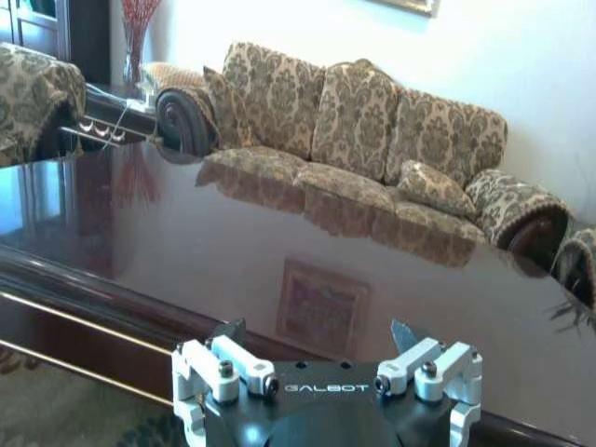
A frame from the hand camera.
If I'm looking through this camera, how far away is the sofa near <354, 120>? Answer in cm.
Around 216.4 cm.
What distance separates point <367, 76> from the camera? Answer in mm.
2160 mm.
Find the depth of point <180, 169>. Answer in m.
Roughly 1.135 m from the viewpoint.
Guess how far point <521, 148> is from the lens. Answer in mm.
Depth: 2308 mm.
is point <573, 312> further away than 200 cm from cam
Nope.
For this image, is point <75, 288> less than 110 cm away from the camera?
Yep.
